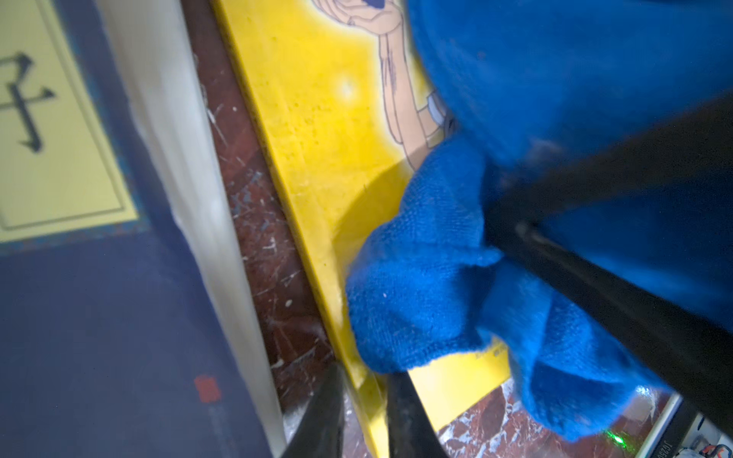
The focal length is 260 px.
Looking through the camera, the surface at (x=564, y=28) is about 8.2 cm away.
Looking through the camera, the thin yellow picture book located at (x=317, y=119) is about 8.0 cm away.
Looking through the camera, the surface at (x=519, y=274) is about 8.3 cm away.
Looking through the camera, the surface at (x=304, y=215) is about 8.0 cm away.
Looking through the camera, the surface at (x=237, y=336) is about 8.0 cm away.
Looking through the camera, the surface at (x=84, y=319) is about 6.5 cm away.
